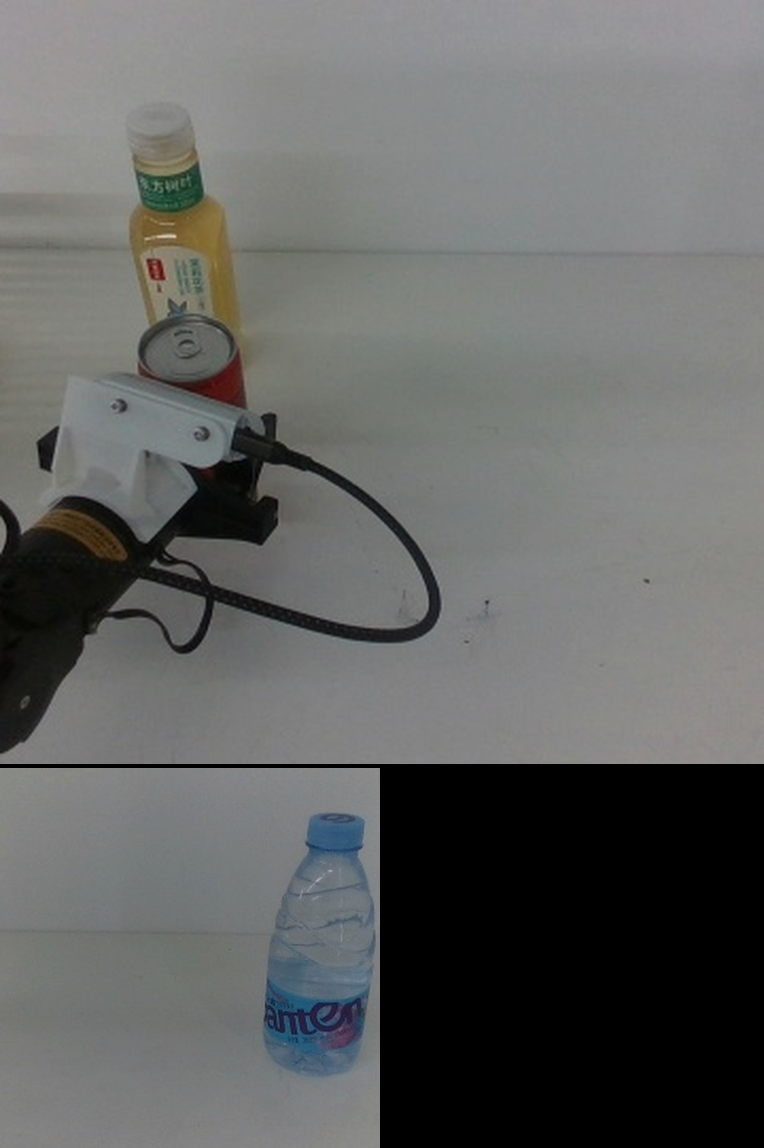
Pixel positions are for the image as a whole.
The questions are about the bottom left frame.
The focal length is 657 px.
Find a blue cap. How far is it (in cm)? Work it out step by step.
Location: (337, 834)
Edges: (308, 832), (363, 832)
Span in the image = 363 - 308 = 55 px
Real span ≈ 3.1 cm
Depth = focal length * real span / span in the image = 657 * 3.1 / 55 = 37.0 cm
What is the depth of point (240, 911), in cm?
63.8
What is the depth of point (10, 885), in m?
0.640
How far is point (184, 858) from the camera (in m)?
0.617
